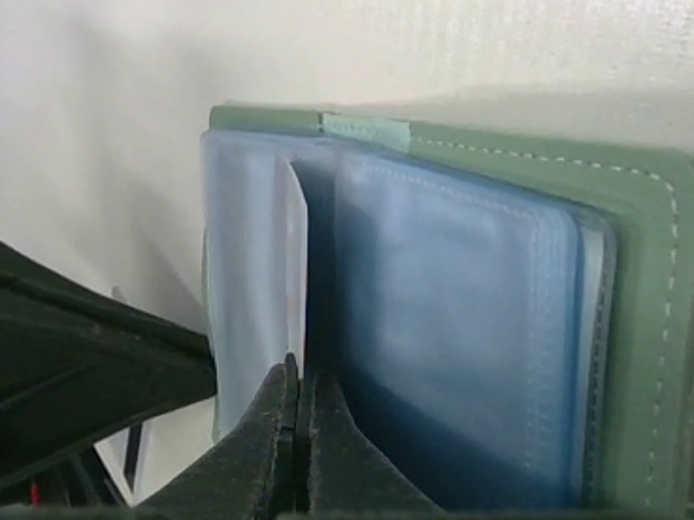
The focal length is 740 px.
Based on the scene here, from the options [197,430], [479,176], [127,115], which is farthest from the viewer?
[127,115]

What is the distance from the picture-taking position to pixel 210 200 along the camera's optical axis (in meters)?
0.195

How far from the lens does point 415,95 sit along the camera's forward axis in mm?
142

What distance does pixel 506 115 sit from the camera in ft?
0.407

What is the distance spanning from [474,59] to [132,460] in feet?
0.841

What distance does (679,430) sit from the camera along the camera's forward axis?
9.7 cm

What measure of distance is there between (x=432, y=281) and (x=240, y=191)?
0.076 m

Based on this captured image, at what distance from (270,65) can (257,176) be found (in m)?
0.030

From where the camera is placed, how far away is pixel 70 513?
34 mm

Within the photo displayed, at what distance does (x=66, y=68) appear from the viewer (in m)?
0.337

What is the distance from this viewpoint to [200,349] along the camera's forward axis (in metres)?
0.217

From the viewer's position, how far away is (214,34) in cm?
21.0

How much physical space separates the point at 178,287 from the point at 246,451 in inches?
6.41

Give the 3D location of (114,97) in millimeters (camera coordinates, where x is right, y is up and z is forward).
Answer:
(-90, 63, 287)

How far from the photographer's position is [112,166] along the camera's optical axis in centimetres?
29.9

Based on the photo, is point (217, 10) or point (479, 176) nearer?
point (479, 176)

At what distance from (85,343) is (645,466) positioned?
6.06 inches

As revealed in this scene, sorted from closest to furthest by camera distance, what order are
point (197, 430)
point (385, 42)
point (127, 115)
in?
point (385, 42) → point (197, 430) → point (127, 115)

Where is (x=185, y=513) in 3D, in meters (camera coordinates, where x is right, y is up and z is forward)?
(-0.017, -0.027, 0.077)

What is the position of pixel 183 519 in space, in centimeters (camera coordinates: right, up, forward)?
(-1.7, -2.7, 7.5)

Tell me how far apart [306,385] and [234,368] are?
0.068 m

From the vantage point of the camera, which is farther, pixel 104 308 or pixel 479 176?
pixel 104 308

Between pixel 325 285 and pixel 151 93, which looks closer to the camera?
pixel 325 285
